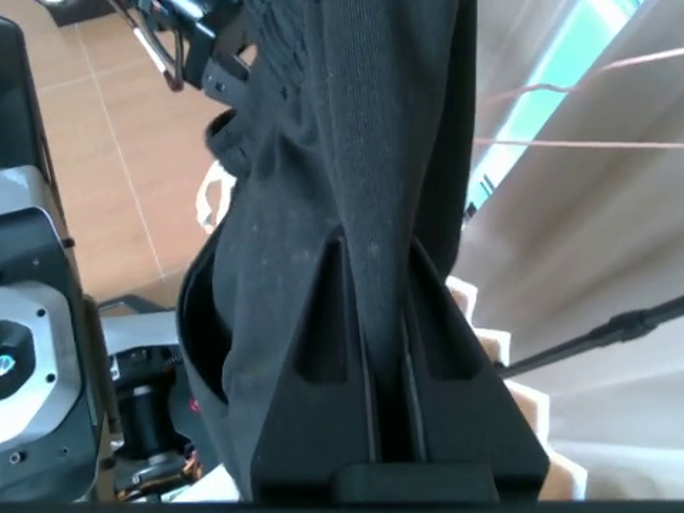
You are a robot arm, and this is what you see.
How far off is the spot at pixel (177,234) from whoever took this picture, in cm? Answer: 135.6
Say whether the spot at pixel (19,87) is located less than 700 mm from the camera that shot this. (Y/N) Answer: Y
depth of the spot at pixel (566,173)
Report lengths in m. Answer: 0.827
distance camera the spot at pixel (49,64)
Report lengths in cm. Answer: 153.8
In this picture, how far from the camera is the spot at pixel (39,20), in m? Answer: 1.604
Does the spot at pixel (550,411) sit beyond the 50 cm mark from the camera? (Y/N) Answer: Y
